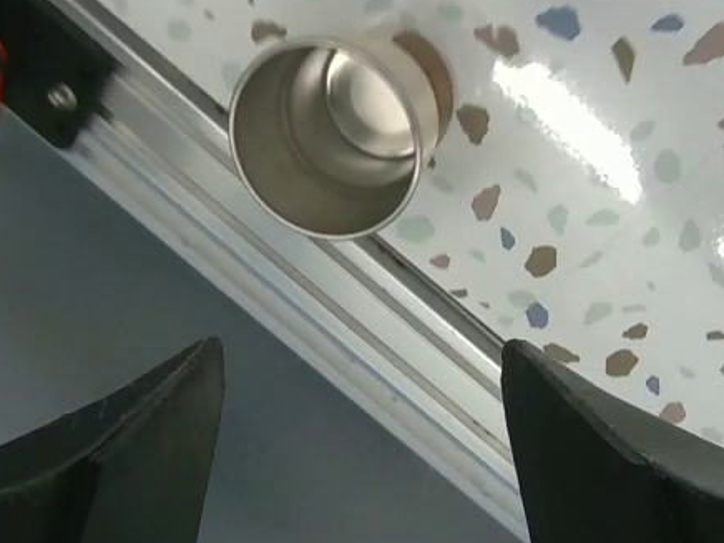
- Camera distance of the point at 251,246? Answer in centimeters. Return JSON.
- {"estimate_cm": 38.0}
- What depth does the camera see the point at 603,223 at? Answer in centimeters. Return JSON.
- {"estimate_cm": 30.8}
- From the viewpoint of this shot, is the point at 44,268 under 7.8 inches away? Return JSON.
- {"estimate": false}
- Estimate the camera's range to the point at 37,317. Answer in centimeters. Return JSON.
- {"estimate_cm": 47.3}
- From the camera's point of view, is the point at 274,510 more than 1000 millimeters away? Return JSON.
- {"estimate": false}
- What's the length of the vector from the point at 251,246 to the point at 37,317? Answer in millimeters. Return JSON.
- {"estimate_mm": 201}
